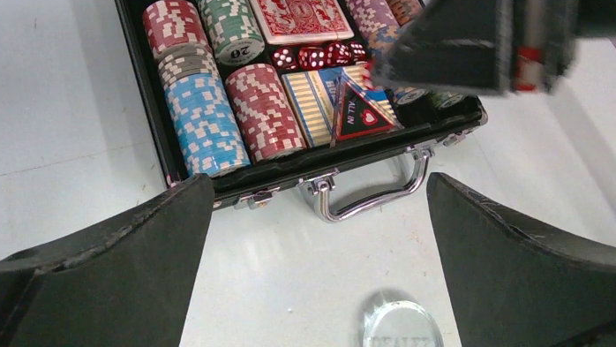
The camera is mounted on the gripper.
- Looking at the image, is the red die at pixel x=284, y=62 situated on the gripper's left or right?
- Left.
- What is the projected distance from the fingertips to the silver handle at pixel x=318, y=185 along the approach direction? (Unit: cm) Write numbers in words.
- Six centimetres.
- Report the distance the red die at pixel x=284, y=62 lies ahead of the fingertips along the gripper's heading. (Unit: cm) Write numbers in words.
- Sixteen centimetres.
